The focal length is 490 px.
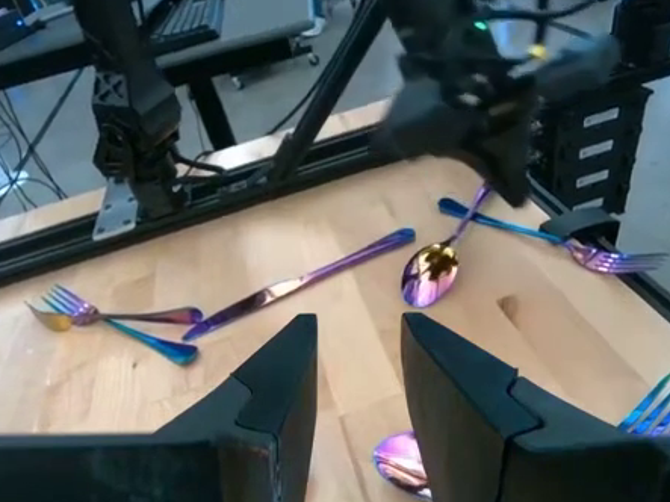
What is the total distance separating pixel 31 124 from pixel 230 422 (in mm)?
4016

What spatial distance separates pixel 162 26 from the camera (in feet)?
3.535

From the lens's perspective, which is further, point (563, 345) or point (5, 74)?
point (5, 74)

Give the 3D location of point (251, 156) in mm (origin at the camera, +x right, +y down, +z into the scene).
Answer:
(-114, -128, 665)

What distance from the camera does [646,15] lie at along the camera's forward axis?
0.556 metres

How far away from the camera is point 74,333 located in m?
0.459

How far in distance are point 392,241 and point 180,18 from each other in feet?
3.085

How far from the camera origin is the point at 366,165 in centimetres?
57.8

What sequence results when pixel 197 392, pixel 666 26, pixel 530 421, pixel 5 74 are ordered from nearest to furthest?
pixel 530 421 < pixel 197 392 < pixel 666 26 < pixel 5 74

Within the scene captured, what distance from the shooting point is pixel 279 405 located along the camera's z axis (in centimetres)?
6.5

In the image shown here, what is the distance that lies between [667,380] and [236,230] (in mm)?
404

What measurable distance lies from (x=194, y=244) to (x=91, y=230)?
0.477 ft

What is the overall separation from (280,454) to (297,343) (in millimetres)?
31

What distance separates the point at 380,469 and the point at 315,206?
1.045ft

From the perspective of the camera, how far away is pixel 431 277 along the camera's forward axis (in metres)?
0.402

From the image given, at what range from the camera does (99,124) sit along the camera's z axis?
0.475 m

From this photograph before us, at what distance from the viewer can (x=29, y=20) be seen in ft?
3.280

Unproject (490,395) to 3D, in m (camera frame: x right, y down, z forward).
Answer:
(0.022, 0.021, 0.070)

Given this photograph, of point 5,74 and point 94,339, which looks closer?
point 94,339

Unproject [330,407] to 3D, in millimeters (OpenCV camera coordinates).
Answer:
(-3, 108, 338)

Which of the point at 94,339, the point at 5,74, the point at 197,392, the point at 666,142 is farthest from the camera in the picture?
the point at 666,142

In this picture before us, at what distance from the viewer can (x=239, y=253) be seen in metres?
0.503

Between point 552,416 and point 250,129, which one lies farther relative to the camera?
point 250,129
